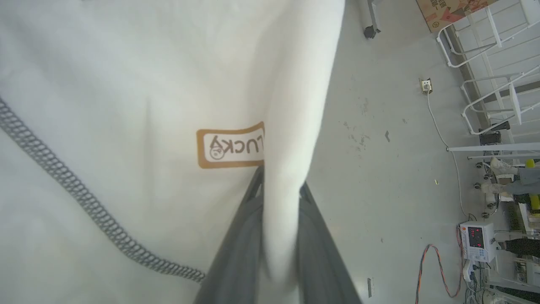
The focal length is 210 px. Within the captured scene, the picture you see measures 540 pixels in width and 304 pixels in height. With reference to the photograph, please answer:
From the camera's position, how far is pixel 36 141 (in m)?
0.082

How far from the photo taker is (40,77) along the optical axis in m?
0.084

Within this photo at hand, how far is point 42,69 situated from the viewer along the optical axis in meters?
0.084
